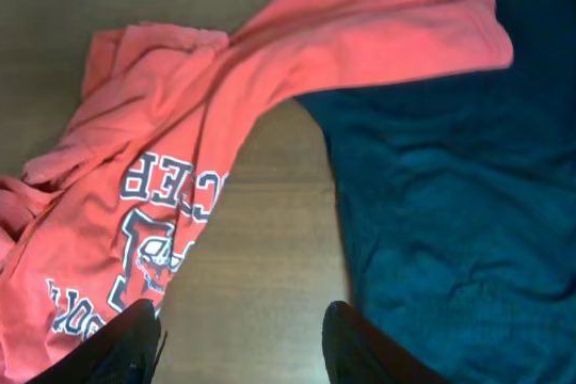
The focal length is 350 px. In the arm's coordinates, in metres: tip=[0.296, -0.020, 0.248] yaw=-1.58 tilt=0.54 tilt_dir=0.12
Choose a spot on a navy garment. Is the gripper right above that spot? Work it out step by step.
Navy garment: at (457, 147)
Going straight down, the gripper lands at: (259, 252)
Error right in the picture ≈ 0.189 m
Error up in the picture ≈ 0.102 m
Picture right, in the arm's axes = (cos(yaw), sin(yaw)) = (cos(-1.58), sin(-1.58)) = (-0.009, -1.000)
Picture up, in the arm's axes = (-sin(yaw), cos(yaw)) = (1.000, -0.009)
Move = error right × picture right + error up × picture up = 0.189 × (-0.009, -1.000) + 0.102 × (1.000, -0.009) = (0.100, -0.190) m
Goal = tip + move = (0.296, -0.020) + (0.100, -0.190) = (0.396, -0.210) m
Length of the move = √(0.100² + (-0.190)²) = 0.215 m
Lined up (within 0.02 m)? 0.215 ≥ 0.02, so no
